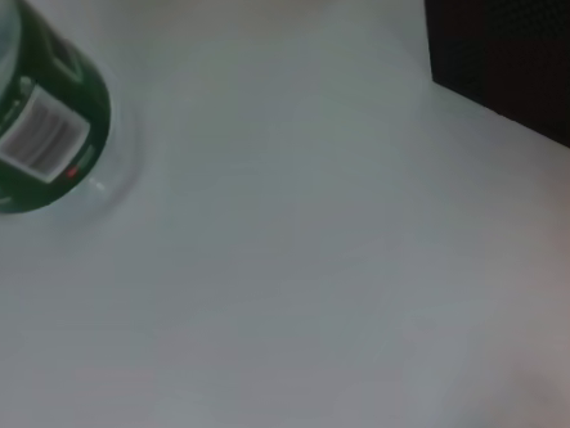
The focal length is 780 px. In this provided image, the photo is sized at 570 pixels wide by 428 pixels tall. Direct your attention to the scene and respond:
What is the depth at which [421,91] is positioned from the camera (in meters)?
0.26

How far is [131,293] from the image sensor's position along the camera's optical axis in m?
0.26

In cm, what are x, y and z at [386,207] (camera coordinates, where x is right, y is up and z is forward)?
(3.3, 0.2, 24.9)

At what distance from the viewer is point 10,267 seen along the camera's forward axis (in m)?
0.27

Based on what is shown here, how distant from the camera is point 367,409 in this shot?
0.768ft

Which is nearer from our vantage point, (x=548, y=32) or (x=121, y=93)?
(x=548, y=32)

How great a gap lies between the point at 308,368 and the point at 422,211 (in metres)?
0.06

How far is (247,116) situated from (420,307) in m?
0.09

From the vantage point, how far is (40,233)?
273 millimetres

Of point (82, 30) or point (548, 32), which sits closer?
point (548, 32)

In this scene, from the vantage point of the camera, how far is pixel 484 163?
246mm

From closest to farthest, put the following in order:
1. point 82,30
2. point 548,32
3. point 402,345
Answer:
1. point 548,32
2. point 402,345
3. point 82,30

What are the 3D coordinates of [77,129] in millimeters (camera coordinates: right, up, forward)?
(-60, 25, 231)

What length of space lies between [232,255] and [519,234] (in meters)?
0.09

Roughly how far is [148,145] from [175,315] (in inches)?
2.38

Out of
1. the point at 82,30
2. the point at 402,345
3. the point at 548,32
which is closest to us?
the point at 548,32

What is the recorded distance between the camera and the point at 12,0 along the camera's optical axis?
20.7cm

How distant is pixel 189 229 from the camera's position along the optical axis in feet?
0.86

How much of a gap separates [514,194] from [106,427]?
0.15 meters

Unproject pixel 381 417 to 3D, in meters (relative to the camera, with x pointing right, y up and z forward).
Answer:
(0.029, -0.060, 0.233)

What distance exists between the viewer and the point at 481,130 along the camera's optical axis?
0.815 ft

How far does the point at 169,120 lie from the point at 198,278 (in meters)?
0.06
